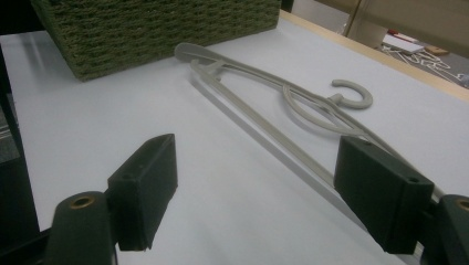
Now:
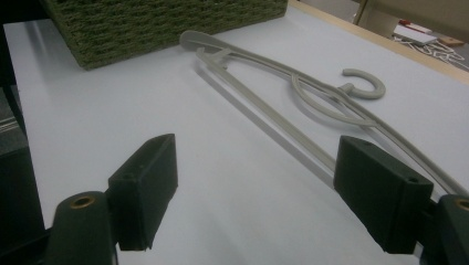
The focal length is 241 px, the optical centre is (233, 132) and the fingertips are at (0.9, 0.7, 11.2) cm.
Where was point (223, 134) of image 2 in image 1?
[217, 143]
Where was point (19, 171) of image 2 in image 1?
[13, 179]
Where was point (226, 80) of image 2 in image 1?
[219, 91]
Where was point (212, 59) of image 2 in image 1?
[206, 70]
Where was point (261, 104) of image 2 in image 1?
[254, 114]
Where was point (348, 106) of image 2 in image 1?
[338, 116]
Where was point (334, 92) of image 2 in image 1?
[324, 102]
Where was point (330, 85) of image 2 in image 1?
[320, 96]
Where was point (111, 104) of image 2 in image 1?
[107, 114]
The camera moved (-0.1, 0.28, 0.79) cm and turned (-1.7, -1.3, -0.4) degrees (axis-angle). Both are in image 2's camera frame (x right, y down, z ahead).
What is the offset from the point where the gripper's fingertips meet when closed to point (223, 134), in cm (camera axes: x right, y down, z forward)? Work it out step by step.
Match in image 1: (217, 143)
Lens distortion: small
Without the rotation = (217, 143) rotated by (1.7, 1.3, 0.4) degrees = (222, 136)
Shift in y = 136 − 134 = 2 px, too small to triangulate
Depth ≈ 24.8 cm
Right of the camera = (x − centre x) × depth / focal length = (223 − 233) × 24.8 / 241 = -1.0 cm
Down from the camera = (y − centre y) × depth / focal length = (134 − 132) × 24.8 / 241 = 0.2 cm
Offset = (right, down, depth) − fingertips = (-1.0, 0.2, 24.8) − (0.9, 0.7, 11.2) = (-1.9, -0.5, 13.6) cm
Between the fingers? no
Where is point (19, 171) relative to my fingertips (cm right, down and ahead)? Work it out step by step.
Match in image 1: (13, 179)
Lens distortion: small
Without the rotation = (13, 179) rotated by (1.7, 1.3, 0.4) degrees = (24, 169)
Shift in x = 24 − 19 = 5 px, too small to triangulate
Depth ≈ 20.9 cm
Right of the camera ≈ -18.8 cm
Down from the camera ≈ 3.4 cm
Offset = (right, down, depth) − fingertips = (-18.8, 3.4, 20.9) − (0.9, 0.7, 11.2) = (-19.7, 2.7, 9.7) cm
Between the fingers? no
